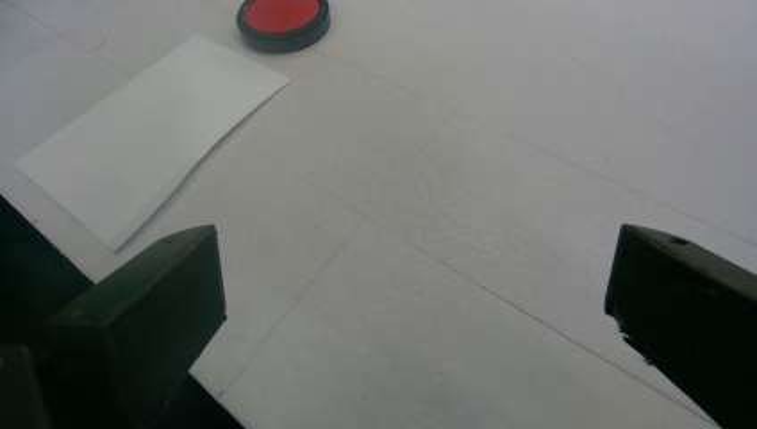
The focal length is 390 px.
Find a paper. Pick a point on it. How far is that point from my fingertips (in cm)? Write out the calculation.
Where the fingertips would meet: pixel (408, 236), depth ≈ 11.2 cm
Paper: pixel (150, 134), depth ≈ 24.5 cm
Forward = object depth − fingertip depth = 24.5 − 11.2 = 13.3 cm
Right of the fingertips ≈ -15.3 cm
Down from the fingertips ≈ -5.6 cm
Straight-line distance = √(forward² + right² + down²) = √(13.3² + (-15.3)² + (-5.6)²) = 21.0 cm
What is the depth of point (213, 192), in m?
0.219
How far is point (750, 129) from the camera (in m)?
0.221
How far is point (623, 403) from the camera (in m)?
0.155
